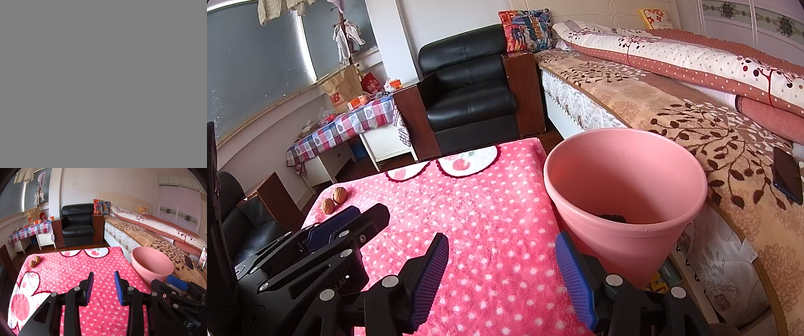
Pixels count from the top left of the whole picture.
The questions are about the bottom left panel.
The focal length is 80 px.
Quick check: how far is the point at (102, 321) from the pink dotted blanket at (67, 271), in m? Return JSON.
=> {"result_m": 0.210}
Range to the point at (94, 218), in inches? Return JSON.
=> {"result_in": 48.5}
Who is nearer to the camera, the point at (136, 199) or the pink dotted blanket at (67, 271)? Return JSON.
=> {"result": "pink dotted blanket at (67, 271)"}
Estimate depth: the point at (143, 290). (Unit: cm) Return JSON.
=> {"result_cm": 20.4}
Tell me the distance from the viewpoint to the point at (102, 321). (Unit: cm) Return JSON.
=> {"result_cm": 13.7}
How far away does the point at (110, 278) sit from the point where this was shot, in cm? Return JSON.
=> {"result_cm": 25.9}
